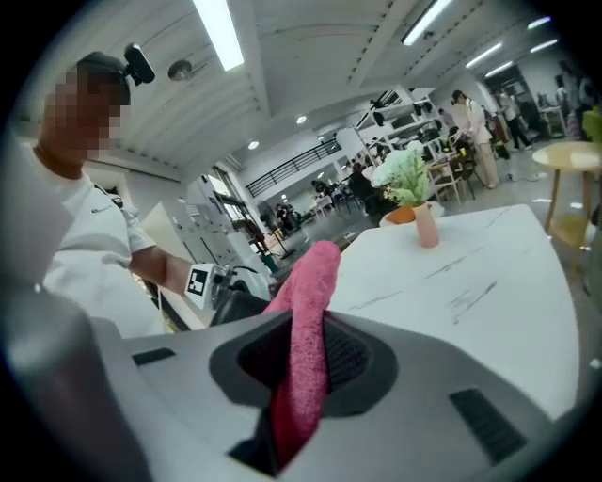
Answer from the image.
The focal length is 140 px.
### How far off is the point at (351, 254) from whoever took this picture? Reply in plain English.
About 597 mm from the camera.

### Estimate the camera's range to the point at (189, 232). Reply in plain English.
I'd say 1234 mm.

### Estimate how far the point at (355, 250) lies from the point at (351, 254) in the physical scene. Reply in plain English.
That's roughly 27 mm.

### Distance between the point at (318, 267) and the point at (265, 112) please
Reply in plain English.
I'd say 2860 mm.

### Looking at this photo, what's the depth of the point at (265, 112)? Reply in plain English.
The camera is 1880 mm from the point at (265, 112).

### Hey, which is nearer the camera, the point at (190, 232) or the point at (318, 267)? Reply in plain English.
The point at (318, 267) sits closer.

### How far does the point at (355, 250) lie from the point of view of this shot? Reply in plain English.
605 mm or so.

